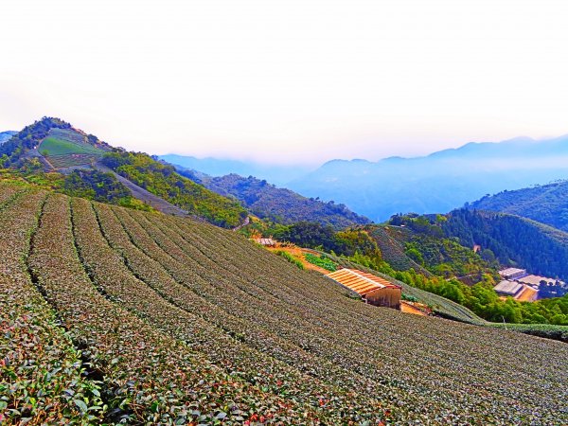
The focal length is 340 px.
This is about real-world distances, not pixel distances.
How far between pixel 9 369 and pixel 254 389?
2.84 metres

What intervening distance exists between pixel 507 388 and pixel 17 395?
406 inches

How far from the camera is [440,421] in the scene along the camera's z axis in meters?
5.43

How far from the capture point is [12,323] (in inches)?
187

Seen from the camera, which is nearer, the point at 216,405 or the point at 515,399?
the point at 216,405

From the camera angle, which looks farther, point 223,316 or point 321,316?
point 321,316

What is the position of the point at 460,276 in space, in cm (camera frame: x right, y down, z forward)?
(3727, 1349, 7100)

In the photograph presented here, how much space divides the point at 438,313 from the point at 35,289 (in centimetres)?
2482

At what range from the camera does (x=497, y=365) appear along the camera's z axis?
11023 mm

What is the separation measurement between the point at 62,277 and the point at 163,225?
57.2 ft

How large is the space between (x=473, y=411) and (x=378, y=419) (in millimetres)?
2855

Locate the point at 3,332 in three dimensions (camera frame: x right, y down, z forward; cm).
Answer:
(-365, 156, 438)

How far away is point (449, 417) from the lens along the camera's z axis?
18.7ft

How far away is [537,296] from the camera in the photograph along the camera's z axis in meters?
75.3

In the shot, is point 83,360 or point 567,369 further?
point 567,369

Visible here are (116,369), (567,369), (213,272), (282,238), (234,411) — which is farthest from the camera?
(282,238)

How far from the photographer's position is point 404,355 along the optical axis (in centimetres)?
998

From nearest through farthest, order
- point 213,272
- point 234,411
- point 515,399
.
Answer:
1. point 234,411
2. point 515,399
3. point 213,272

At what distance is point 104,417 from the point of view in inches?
143

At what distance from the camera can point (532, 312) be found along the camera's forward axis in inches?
1239

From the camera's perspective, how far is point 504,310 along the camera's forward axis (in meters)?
30.8

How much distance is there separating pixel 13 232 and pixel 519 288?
86.7m

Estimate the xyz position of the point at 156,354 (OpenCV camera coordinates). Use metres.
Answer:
(-1.94, 2.16, 5.14)
